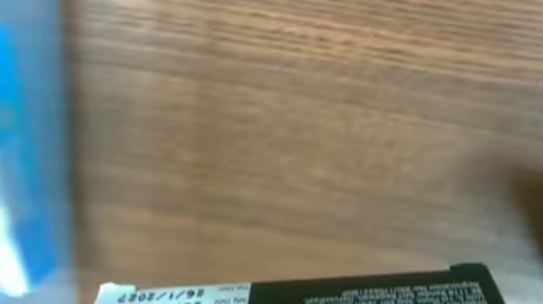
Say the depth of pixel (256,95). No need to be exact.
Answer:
~233 mm
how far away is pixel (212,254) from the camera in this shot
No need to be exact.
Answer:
~260 mm
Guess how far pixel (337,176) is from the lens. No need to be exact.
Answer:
~239 mm
